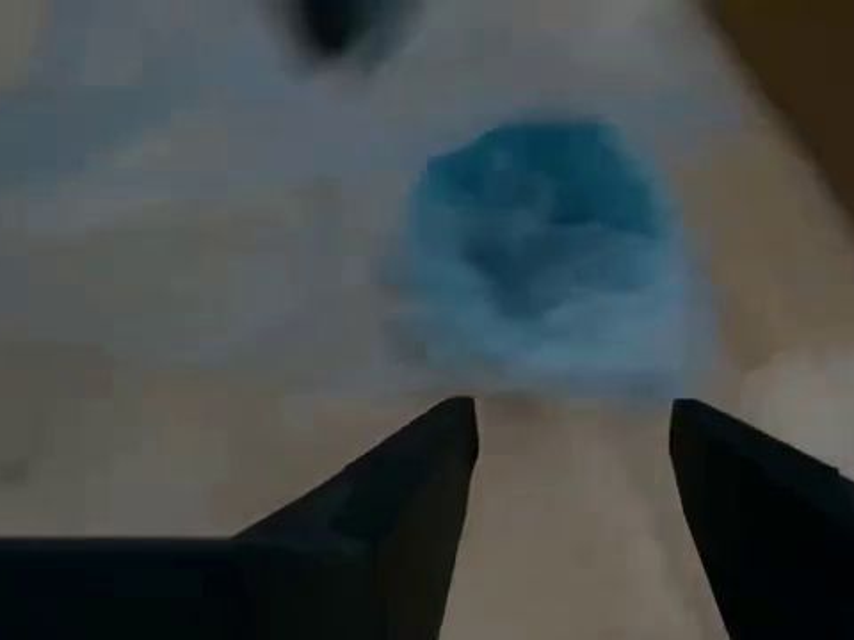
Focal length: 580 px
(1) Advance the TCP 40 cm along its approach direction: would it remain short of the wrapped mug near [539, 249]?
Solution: no
